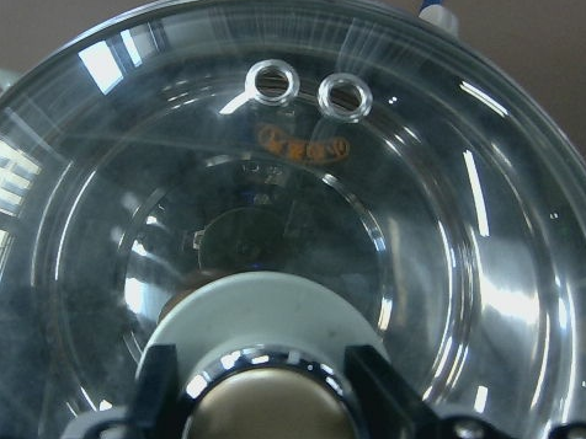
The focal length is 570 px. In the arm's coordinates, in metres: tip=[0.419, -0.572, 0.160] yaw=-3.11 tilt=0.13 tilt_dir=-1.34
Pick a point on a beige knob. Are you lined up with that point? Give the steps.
Beige knob: at (273, 413)
Going straight down, the gripper lands at: (261, 374)
Error right in the image ≈ 0.001 m
Error up in the image ≈ 0.005 m (measured parallel to the ground, though from here the point appears below the landing spot)
Image right, in the arm's axes = (cos(yaw), sin(yaw)) = (cos(-3.11), sin(-3.11)) = (-1.000, -0.032)
Image up, in the arm's axes = (-sin(yaw), cos(yaw)) = (0.032, -1.000)
Move = error right × image right + error up × image up = 0.001 × (-1.000, -0.032) + 0.005 × (0.032, -1.000) = (-0.001, -0.005) m
Goal = tip + move = (0.419, -0.572) + (-0.001, -0.005) = (0.418, -0.577) m
Length of the move = √((-0.001)² + (-0.005)²) = 0.005 m
Lined up (within 0.02 m)? 0.005 < 0.02, so yes
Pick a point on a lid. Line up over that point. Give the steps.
Lid: at (312, 134)
Going straight down, the gripper lands at: (261, 374)
Error right in the image ≈ 0.025 m
Error up in the image ≈ 0.073 m
Image right, in the arm's axes = (cos(yaw), sin(yaw)) = (cos(-3.11), sin(-3.11)) = (-1.000, -0.032)
Image up, in the arm's axes = (-sin(yaw), cos(yaw)) = (0.032, -1.000)
Move = error right × image right + error up × image up = 0.025 × (-1.000, -0.032) + 0.073 × (0.032, -1.000) = (-0.023, -0.074) m
Goal = tip + move = (0.419, -0.572) + (-0.023, -0.074) = (0.396, -0.646) m
Length of the move = √((-0.023)² + (-0.074)²) = 0.077 m
Lined up before the move (within 0.02 m)? 0.077 ≥ 0.02, so no
